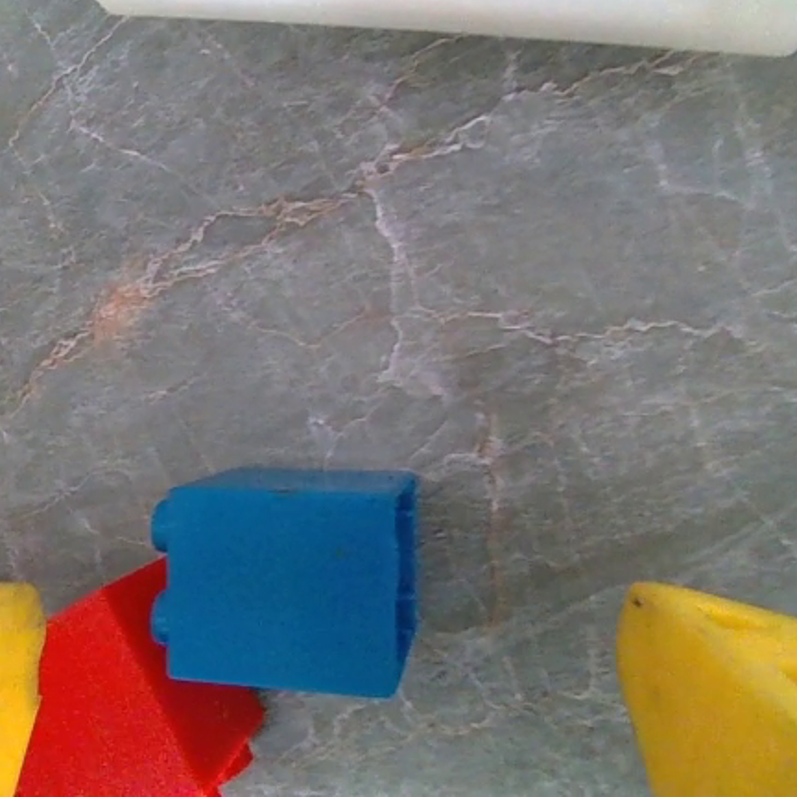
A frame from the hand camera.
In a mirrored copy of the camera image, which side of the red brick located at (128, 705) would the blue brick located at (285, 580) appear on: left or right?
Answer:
left
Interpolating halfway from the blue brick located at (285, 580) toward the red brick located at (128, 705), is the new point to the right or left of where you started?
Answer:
left
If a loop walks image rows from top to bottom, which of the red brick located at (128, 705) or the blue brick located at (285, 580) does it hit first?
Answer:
the blue brick
